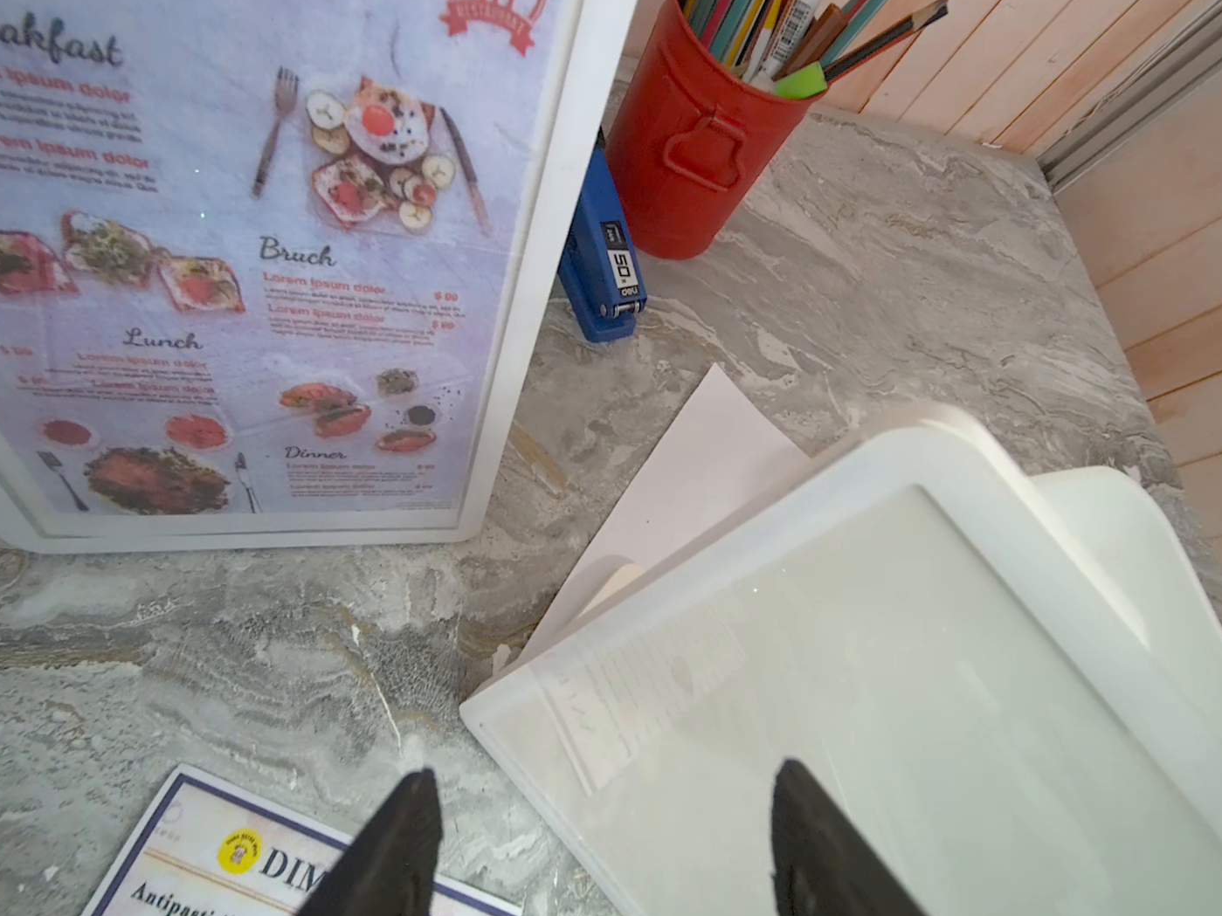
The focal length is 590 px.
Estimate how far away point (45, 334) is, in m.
0.147
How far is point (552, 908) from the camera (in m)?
0.234
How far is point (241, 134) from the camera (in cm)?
12.1
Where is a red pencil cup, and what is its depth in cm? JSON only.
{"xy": [698, 133], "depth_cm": 29.0}
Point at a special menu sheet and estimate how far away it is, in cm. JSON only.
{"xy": [174, 151], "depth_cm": 12.1}
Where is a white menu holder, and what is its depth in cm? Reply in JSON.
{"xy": [948, 628], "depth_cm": 9.7}
